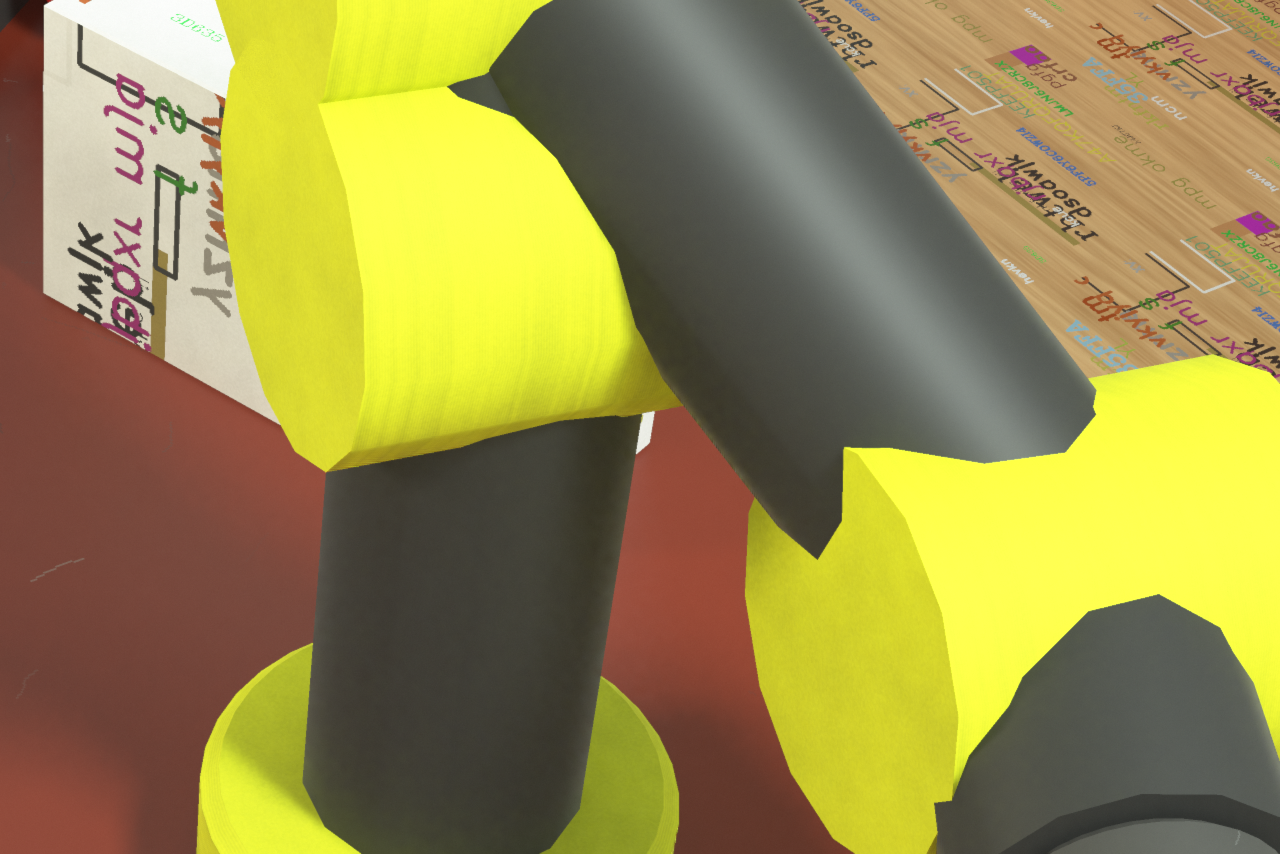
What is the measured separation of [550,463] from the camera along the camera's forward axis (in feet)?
1.92

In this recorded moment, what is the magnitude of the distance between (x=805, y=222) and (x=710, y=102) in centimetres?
2.7

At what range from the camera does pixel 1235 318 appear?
2232 mm

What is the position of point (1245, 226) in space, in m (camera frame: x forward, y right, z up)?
(2.328, 0.461, 0.153)

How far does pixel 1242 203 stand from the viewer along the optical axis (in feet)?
7.72

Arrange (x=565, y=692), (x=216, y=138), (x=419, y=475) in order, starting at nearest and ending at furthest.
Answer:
1. (x=419, y=475)
2. (x=565, y=692)
3. (x=216, y=138)

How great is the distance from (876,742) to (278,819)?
165mm

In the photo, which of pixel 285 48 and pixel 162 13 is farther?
pixel 162 13

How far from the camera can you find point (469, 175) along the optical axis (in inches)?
21.26

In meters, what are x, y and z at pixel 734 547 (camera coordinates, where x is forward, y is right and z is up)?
(0.805, 0.025, -0.032)

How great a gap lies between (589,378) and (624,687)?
0.21 meters

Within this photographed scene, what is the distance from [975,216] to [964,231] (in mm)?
1747

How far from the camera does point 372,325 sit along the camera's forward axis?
1.758 ft

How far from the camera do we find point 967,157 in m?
2.35

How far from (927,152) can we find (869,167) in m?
1.82

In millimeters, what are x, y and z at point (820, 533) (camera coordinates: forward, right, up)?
(558, 33, -19)

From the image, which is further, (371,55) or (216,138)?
(216,138)

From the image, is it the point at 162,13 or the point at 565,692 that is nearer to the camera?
the point at 565,692

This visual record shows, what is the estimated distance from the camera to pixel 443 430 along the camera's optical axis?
0.56m

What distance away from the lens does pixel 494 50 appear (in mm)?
541

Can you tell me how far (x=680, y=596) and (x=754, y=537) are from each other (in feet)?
0.66

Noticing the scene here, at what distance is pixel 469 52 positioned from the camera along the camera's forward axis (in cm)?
53.9

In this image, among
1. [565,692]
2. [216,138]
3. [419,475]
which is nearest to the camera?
[419,475]
